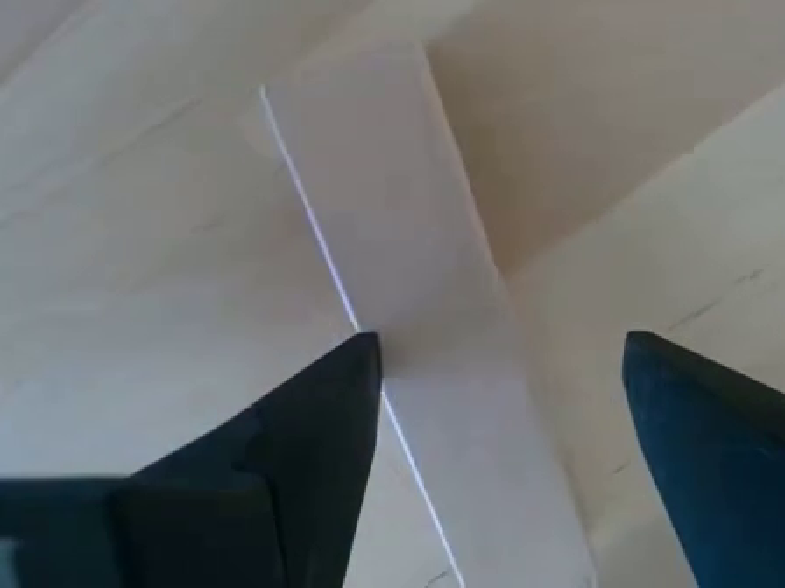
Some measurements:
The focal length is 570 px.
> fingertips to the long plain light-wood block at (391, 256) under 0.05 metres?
Yes.
